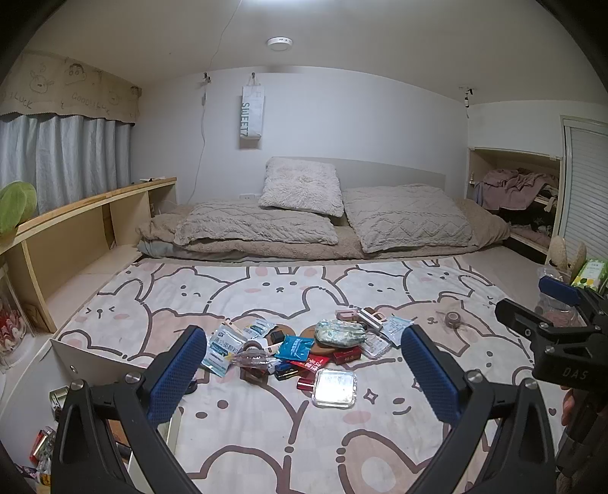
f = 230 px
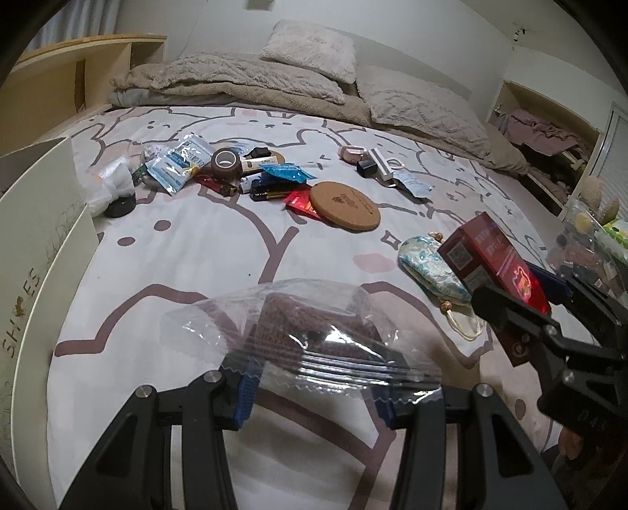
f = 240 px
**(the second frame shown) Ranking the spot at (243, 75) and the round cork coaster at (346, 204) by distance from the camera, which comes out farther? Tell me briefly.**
I think the spot at (243, 75).

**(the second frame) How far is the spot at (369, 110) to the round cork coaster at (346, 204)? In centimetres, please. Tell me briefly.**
Looks like 67.7 cm.

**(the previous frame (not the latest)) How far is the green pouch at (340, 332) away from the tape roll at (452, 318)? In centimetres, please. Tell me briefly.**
Roughly 33.5 cm.

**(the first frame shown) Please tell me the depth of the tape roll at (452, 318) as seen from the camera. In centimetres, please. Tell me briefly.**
I'd say 51.9 cm.

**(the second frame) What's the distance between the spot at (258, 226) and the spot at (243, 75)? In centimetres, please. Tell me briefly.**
Best guess: 67.7 cm.

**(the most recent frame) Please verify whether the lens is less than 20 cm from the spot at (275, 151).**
No

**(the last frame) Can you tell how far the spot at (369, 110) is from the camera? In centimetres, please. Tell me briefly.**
Around 71.9 cm.

